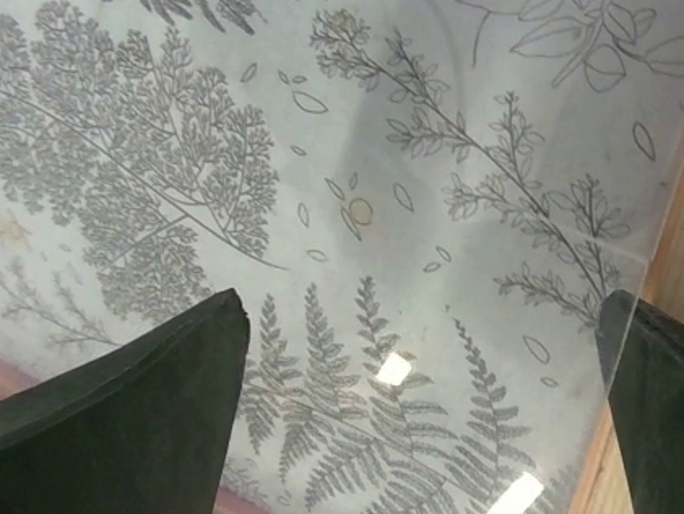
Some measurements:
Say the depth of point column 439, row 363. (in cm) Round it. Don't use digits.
Nineteen centimetres.
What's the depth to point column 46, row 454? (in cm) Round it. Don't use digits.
Eight centimetres.
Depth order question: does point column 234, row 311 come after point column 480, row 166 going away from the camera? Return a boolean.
False
